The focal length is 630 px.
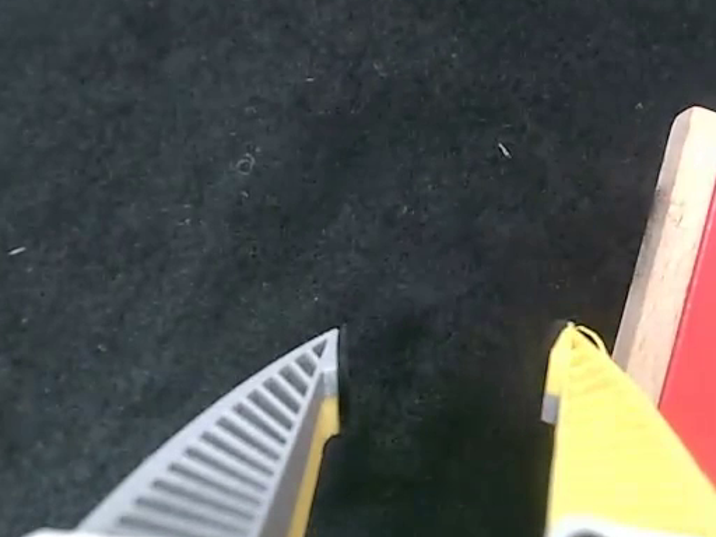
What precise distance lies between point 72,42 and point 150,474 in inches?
4.31

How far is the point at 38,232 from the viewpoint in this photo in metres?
0.147

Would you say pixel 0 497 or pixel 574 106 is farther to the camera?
pixel 574 106

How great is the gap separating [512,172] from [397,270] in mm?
39

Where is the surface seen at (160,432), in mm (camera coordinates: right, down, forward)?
(-44, 37, 145)

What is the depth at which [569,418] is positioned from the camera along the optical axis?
10.3cm

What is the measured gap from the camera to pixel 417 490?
0.489 feet

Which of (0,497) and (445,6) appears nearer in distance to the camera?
(0,497)

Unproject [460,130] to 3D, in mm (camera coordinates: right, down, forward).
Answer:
(26, -35, 159)

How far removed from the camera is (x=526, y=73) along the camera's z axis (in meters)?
0.162

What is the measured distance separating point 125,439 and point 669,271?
0.133 metres

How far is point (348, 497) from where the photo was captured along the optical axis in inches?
5.81

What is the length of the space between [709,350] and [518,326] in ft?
0.149

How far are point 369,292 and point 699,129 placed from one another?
3.66 inches

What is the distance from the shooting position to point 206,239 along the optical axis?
15.0cm

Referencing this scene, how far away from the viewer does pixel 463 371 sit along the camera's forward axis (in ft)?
0.501

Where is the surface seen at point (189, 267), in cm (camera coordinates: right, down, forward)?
(-3.9, 0.0, 14.9)

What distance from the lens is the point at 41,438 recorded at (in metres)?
0.143

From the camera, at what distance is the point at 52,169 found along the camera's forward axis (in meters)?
0.149

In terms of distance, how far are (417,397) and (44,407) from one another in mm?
83
